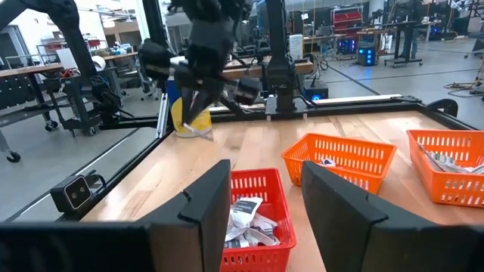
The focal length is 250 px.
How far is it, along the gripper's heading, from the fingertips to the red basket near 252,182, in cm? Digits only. 23.2
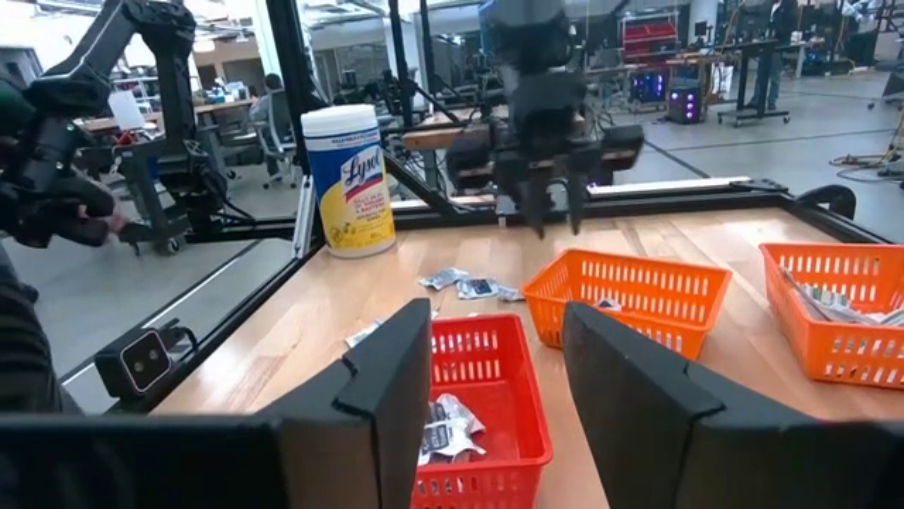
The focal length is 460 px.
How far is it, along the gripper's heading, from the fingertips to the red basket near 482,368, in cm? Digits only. 22.8
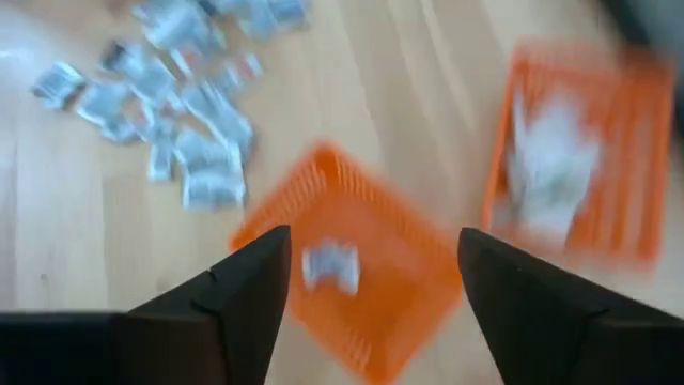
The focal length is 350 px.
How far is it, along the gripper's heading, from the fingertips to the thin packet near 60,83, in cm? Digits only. 29.7
